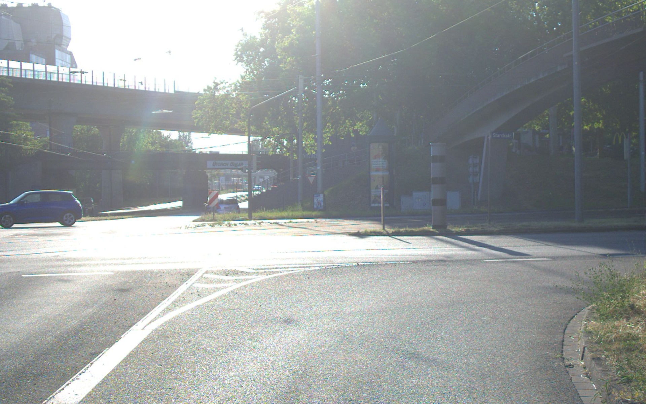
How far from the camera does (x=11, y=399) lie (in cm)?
822

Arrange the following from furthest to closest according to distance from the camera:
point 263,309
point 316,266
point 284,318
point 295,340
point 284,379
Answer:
point 316,266
point 263,309
point 284,318
point 295,340
point 284,379

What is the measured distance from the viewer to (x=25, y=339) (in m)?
11.3

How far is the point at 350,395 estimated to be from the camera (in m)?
8.33

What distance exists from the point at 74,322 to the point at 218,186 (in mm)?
44700

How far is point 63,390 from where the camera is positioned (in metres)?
8.50

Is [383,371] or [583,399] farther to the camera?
[383,371]

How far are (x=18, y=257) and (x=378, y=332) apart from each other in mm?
13371

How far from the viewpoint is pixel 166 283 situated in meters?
17.5

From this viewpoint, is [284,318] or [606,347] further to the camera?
[284,318]

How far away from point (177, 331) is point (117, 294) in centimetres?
430

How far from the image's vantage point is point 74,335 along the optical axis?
11.6 m

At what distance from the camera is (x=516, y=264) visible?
21.1m

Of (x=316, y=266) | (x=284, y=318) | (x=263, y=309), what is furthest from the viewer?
(x=316, y=266)

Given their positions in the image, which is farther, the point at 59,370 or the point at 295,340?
the point at 295,340

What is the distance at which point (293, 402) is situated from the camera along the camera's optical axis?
809 cm

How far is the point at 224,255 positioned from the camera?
24124mm

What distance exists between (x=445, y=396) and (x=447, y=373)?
0.98 metres

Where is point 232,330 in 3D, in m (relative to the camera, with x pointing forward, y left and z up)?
(11.90, 0.92, -1.35)

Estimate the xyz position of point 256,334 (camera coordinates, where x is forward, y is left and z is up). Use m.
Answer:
(11.59, 0.65, -1.36)

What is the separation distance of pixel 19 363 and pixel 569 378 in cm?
455

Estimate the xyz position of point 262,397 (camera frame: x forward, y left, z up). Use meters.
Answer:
(8.24, 0.42, -1.42)

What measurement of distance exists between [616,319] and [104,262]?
12.3 meters
